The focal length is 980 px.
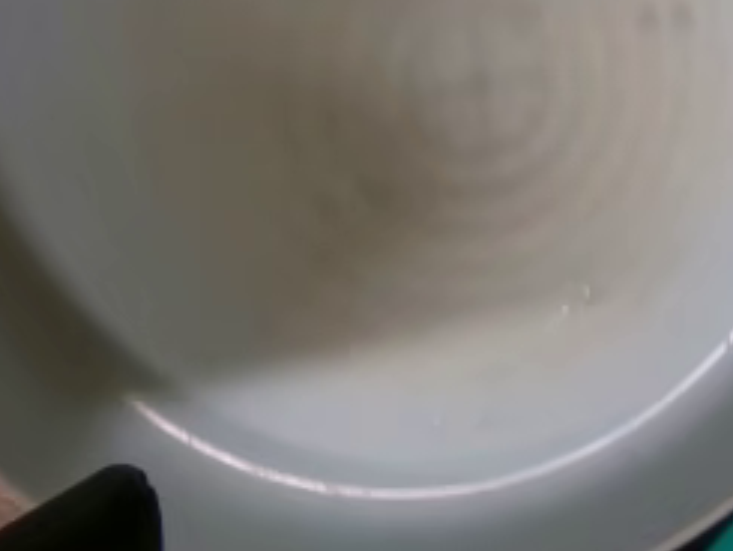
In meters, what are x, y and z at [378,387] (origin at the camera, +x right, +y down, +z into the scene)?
(0.003, 0.023, 0.208)

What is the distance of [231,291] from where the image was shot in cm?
20.0

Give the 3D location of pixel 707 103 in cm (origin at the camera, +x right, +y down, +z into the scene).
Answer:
(6.9, -3.4, 18.6)

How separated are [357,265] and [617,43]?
68mm

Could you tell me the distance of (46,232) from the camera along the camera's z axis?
0.634ft

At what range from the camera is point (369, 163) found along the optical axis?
190mm

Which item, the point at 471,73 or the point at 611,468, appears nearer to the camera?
the point at 471,73

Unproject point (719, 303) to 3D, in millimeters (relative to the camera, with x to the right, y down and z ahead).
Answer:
(75, 7, 199)

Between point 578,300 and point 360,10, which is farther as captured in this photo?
point 578,300

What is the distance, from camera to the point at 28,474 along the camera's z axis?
0.649 ft

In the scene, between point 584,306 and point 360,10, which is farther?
point 584,306

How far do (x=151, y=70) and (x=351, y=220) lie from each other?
4.6 centimetres

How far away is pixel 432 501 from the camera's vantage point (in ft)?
0.702

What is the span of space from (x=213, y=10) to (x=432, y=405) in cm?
9.1

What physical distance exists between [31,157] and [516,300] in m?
0.095

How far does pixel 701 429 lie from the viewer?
19.8cm

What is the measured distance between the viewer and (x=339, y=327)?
20.3cm

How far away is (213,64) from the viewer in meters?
0.182

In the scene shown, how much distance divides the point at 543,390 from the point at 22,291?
0.103 meters

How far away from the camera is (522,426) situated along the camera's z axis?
8.22 inches

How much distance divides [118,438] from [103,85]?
0.231ft
